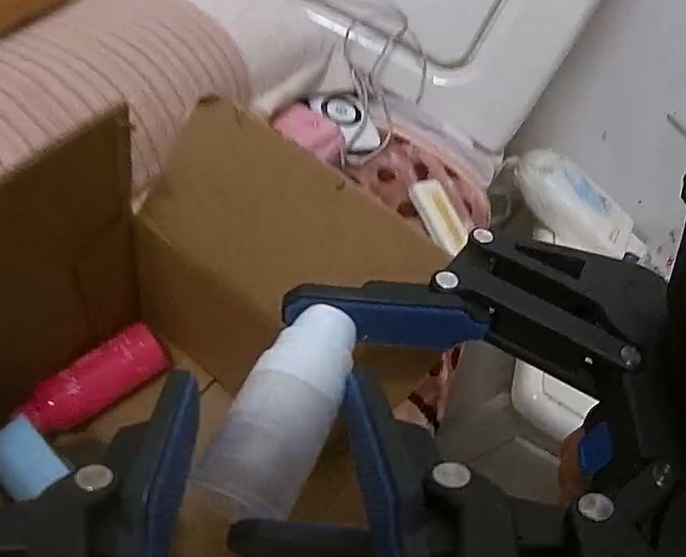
range delta point (121, 119) minus point (390, 304) (cm) = 2.4
point-to-point distance point (520, 286)–the open cardboard box located at (81, 210) (cm) = 17.0
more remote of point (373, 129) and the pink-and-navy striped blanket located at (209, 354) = Pink-and-navy striped blanket not visible
camera depth of point (39, 309) (cm) = 19.5
nearer the camera, the pink bottle or point (417, 437) = point (417, 437)
